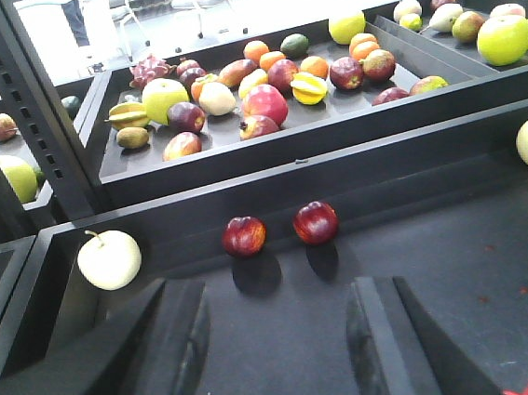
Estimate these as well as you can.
The green fruit at [295, 44]: how wide (m)? Digits only. 0.08
From where this photo was taken, how far away is the green fruit at [295, 44] (m)? Digits only. 1.38
